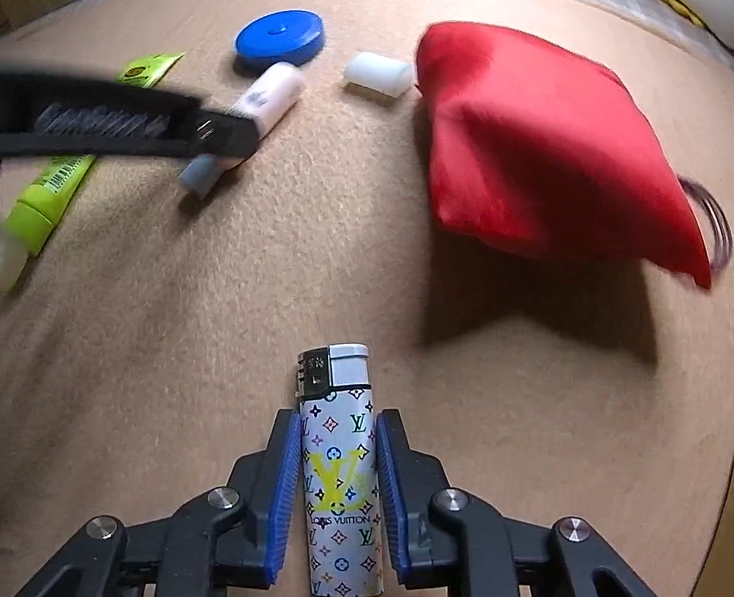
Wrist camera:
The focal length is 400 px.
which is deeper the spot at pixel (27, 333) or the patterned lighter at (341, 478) spot at pixel (27, 333)
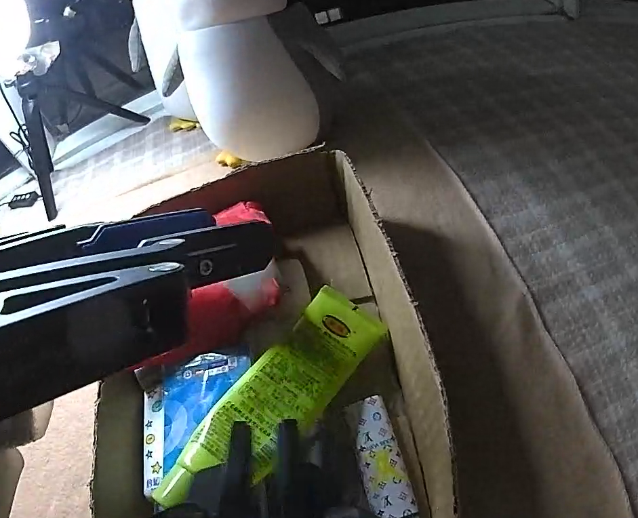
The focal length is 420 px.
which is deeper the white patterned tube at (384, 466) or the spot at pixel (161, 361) spot at pixel (161, 361)
